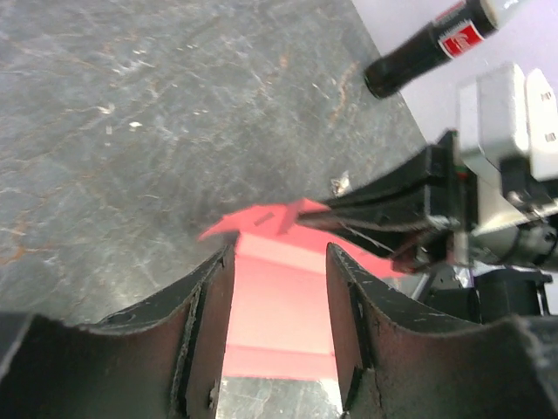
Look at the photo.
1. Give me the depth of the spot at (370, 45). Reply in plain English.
Looks like 610 mm.
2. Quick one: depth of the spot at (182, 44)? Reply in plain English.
Roughly 349 mm.
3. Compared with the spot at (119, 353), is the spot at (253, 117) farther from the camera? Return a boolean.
True
